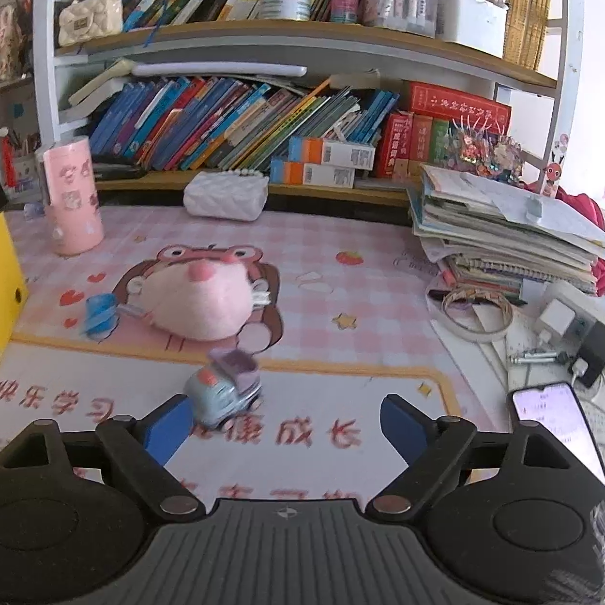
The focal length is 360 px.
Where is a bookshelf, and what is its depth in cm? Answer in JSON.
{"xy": [249, 123], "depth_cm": 59.8}
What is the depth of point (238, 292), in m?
0.309
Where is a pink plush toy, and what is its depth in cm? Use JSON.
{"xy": [201, 302], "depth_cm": 28.8}
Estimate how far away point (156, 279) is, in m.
0.314
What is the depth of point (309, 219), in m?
0.577
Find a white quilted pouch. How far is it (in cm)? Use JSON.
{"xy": [225, 194], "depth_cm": 52.2}
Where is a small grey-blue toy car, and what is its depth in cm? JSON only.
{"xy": [225, 395], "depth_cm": 25.0}
